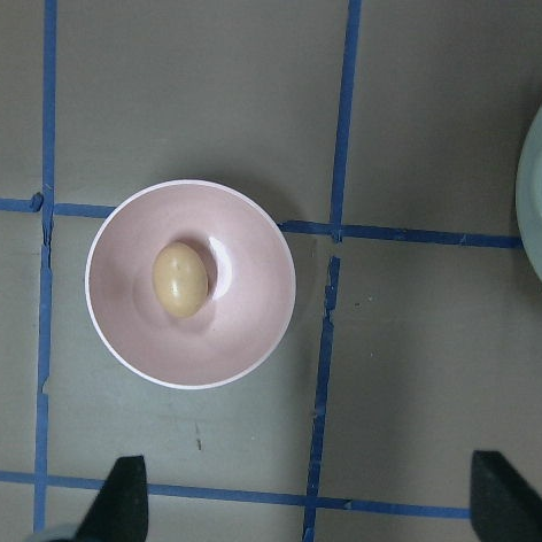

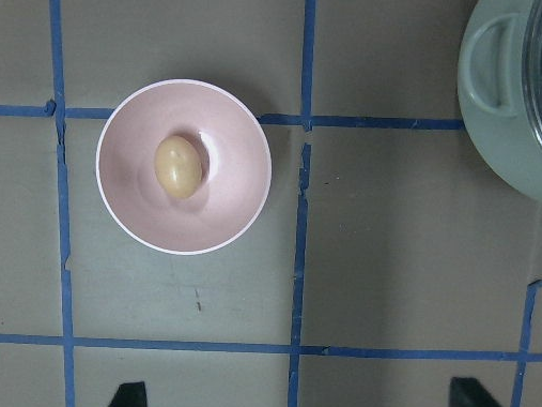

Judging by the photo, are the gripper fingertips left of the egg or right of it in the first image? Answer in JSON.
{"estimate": "right"}
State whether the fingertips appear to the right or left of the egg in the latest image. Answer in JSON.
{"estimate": "right"}
